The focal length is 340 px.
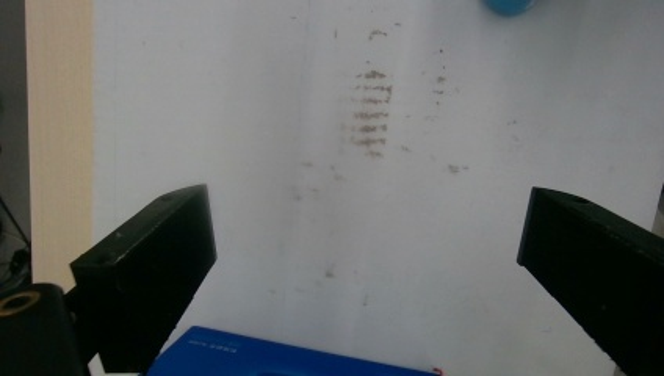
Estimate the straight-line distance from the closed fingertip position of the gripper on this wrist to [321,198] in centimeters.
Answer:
19.2

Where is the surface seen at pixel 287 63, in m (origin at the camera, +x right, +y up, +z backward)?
(-0.039, 0.108, -0.293)

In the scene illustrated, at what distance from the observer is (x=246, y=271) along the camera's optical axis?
32.5 centimetres

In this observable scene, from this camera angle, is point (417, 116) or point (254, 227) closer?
point (417, 116)

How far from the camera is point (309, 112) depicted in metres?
0.296

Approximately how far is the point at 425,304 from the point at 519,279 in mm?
83

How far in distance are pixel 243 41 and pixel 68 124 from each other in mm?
216

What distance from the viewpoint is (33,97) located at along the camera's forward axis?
0.355m

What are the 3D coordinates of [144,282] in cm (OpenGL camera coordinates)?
(-3.7, -1.9, -6.7)

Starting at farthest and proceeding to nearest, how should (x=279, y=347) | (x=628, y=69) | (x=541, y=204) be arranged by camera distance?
(x=279, y=347) > (x=628, y=69) > (x=541, y=204)

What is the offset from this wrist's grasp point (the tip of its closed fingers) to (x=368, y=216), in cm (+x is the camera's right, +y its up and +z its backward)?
(2.3, -1.8, -18.8)

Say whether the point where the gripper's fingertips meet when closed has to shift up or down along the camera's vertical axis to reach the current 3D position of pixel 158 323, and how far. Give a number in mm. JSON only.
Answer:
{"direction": "down", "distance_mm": 21}

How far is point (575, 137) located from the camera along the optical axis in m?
0.272

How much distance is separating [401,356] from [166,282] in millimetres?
294

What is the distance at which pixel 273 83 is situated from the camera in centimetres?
29.7

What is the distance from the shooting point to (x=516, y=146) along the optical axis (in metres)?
0.278

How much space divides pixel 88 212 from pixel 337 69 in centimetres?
30.5

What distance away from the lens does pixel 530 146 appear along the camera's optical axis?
0.277 metres

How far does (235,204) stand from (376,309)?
0.162 metres

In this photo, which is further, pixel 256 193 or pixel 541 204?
pixel 256 193

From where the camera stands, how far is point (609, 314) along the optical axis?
0.228 feet

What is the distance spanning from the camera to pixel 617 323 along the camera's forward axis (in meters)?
0.068

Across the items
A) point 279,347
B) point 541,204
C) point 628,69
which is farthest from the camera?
point 279,347

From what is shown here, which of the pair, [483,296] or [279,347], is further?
[279,347]

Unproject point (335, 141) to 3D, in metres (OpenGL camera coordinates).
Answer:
(0.003, 0.041, -0.297)

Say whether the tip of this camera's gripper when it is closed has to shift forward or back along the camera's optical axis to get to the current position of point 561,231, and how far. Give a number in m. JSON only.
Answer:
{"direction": "back", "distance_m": 0.032}

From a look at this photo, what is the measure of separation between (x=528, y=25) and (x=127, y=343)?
0.320 metres
